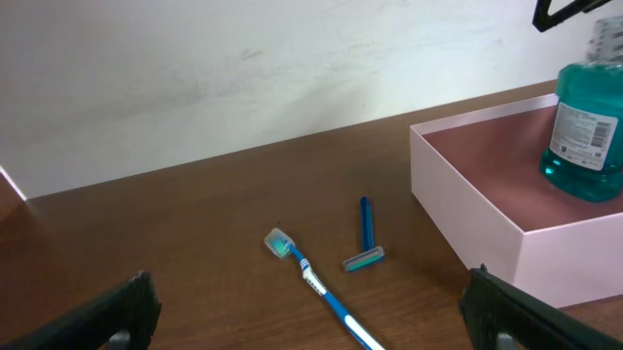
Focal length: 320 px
The along-axis distance from the fingertips to the teal mouthwash bottle at (582, 156) works out to 22.6 cm.
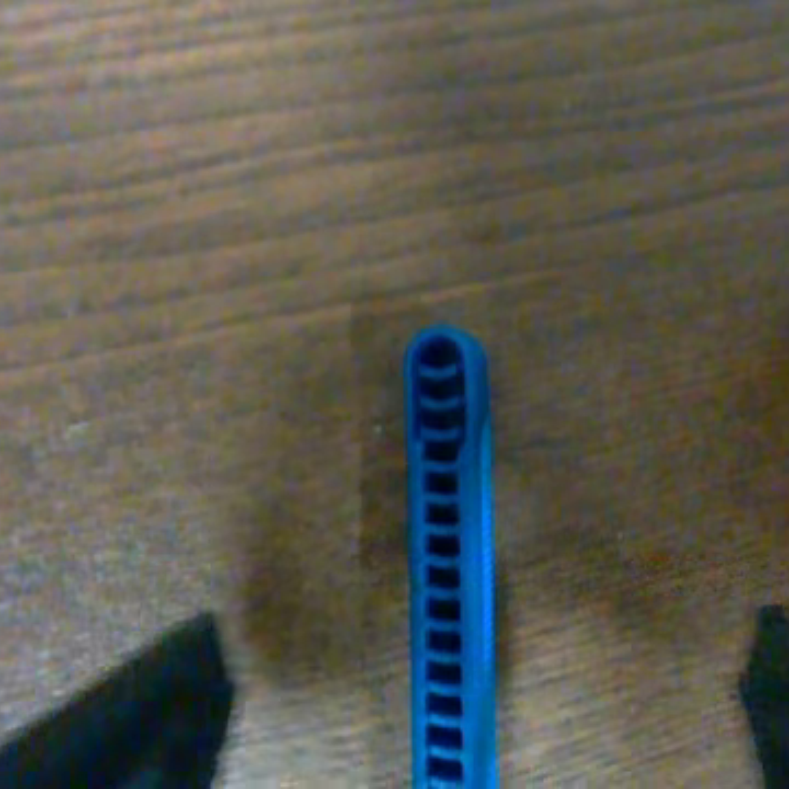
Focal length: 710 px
The along-axis distance from the fingertips to the blue toothbrush at (443, 362) works out to 2.6 cm.
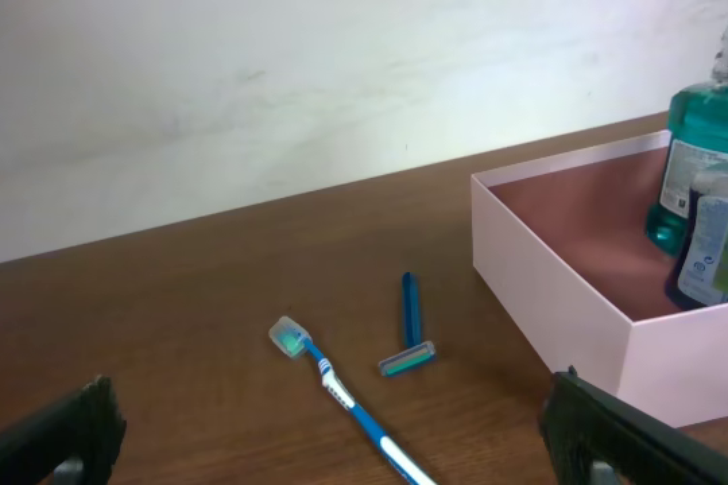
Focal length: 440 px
The along-axis distance from the fingertips to the bottle at (719, 107) works out to 23.2 cm.
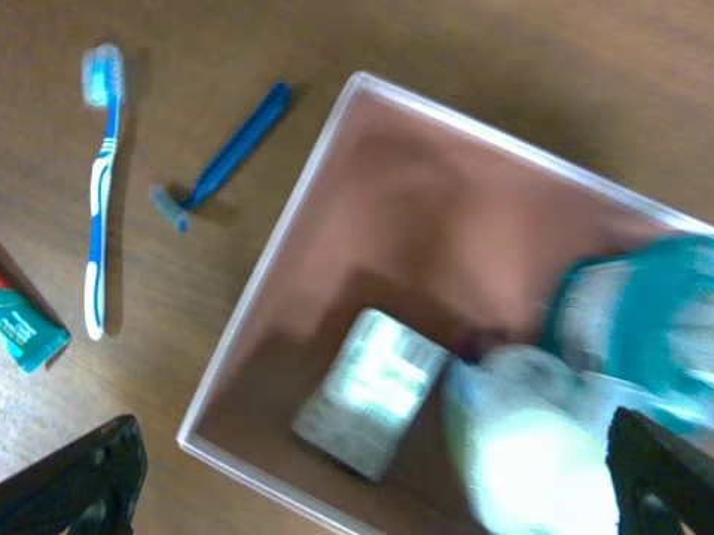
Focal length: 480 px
The along-axis distance from the fingertips to the blue toothbrush at (103, 64) works out to 27.2 cm.
